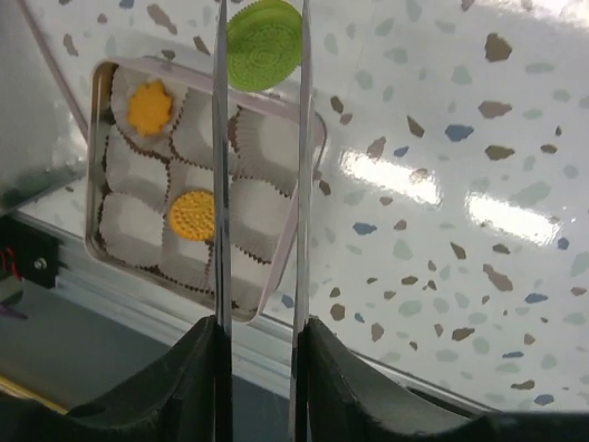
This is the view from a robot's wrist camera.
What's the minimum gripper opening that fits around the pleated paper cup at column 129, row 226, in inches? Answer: around 2.4 inches
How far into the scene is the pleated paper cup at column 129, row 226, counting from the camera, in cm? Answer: around 44.6 centimeters
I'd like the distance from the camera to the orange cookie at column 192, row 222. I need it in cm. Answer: around 38.3 centimeters
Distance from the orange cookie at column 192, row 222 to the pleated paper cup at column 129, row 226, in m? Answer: around 0.098 meters
